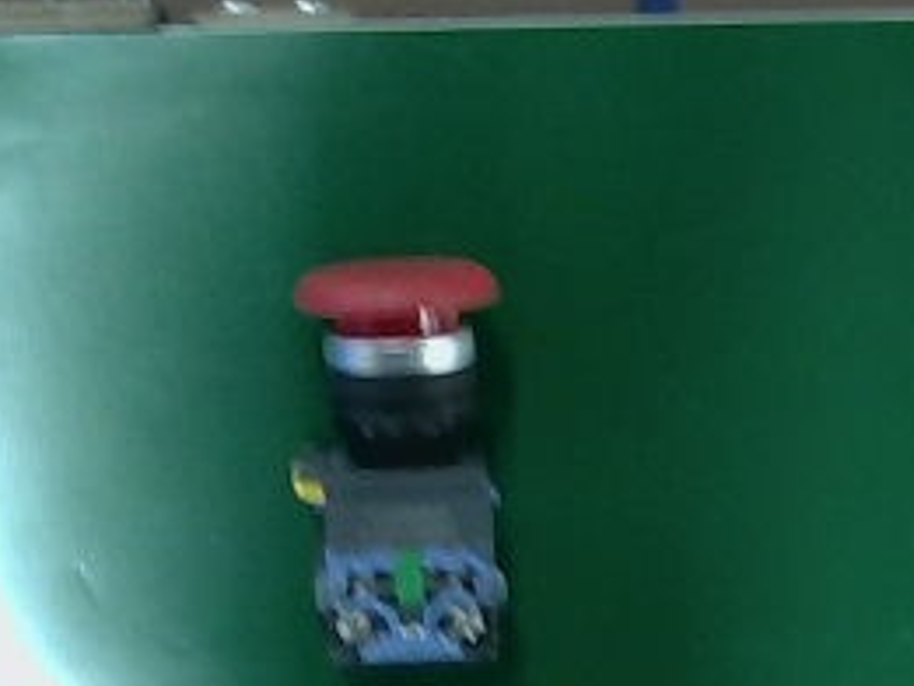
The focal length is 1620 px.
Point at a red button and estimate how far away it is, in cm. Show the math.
Location: (414, 292)
Edge pixels: (295, 295), (499, 295)
Size in pixels = 499 - 295 = 204 px
Physical size ≈ 4.1 cm
Depth = focal length * physical size / size in pixels = 1620 * 4.1 / 204 = 32.6 cm
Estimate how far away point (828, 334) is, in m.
0.34
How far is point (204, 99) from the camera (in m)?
0.33
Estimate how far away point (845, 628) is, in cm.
34.7
